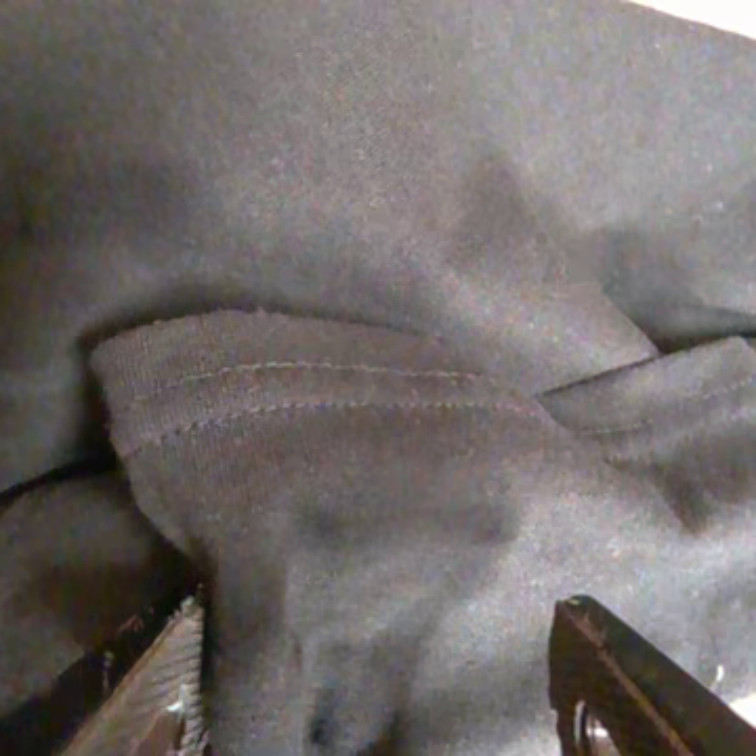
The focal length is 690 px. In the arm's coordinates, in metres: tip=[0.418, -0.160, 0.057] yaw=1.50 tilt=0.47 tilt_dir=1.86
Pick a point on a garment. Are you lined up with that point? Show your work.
Garment: pixel (649, 276)
Going straight down, the gripper lands at: (358, 588)
Gap right in the picture ≈ 0.098 m
Gap up in the picture ≈ 0.036 m
Picture right, in the arm's axes = (cos(yaw), sin(yaw)) = (cos(1.50), sin(1.50)) = (0.071, 0.997)
Picture up, in the arm's axes = (-sin(yaw), cos(yaw)) = (-0.997, 0.071)
Move = gap right × picture right + gap up × picture up = 0.098 × (0.071, 0.997) + 0.036 × (-0.997, 0.071) = (-0.029, 0.100) m
Target = tip + move = (0.418, -0.160) + (-0.029, 0.100) = (0.389, -0.060) m
Length of the move = √((-0.029)² + 0.100²) = 0.104 m
Lined up (within 0.02 m)? 0.104 ≥ 0.02, so no
